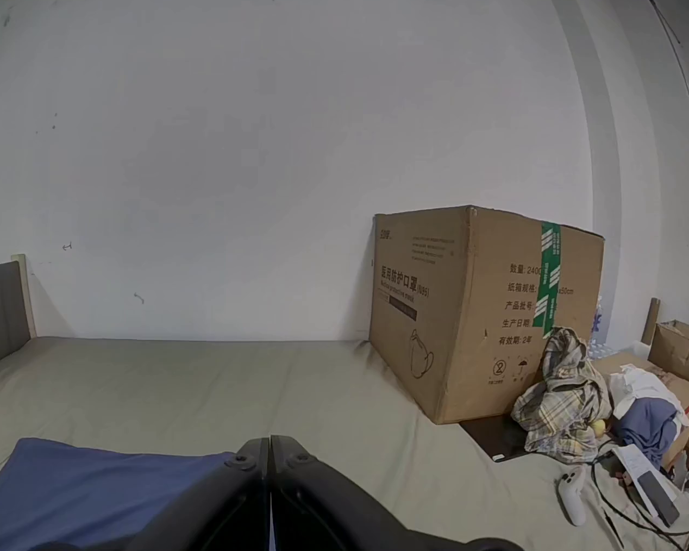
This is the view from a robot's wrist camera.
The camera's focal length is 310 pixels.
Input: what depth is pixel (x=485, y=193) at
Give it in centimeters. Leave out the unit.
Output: 127
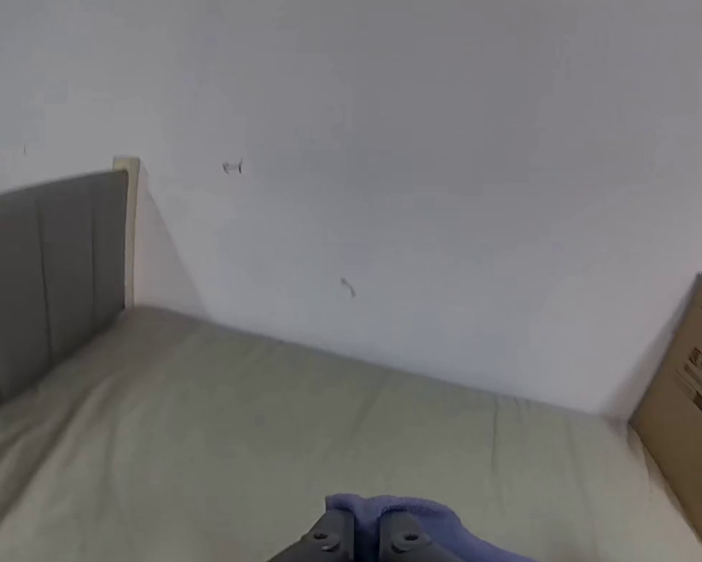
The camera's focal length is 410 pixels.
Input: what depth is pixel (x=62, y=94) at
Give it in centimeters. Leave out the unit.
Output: 91
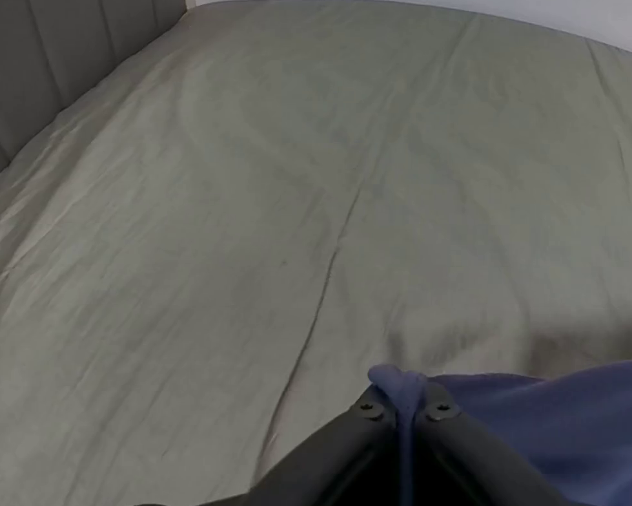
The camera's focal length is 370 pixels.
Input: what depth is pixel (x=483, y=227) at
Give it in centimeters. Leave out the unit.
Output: 31
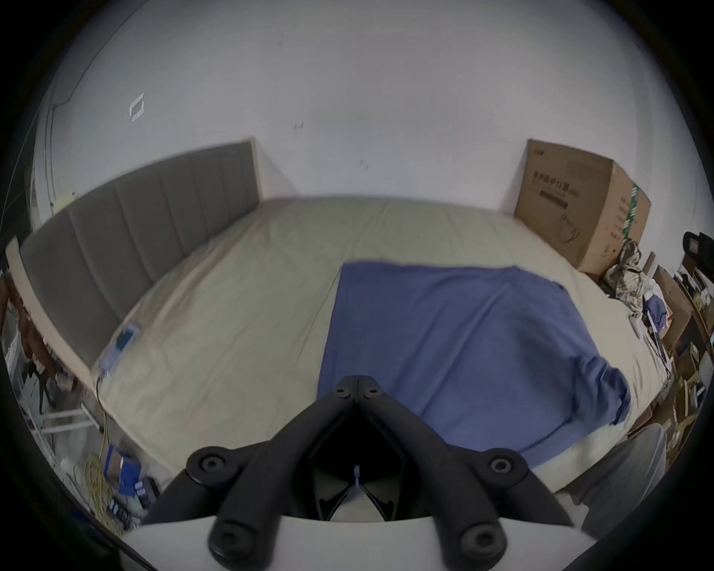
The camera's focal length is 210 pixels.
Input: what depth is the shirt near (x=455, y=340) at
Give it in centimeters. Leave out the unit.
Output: 32
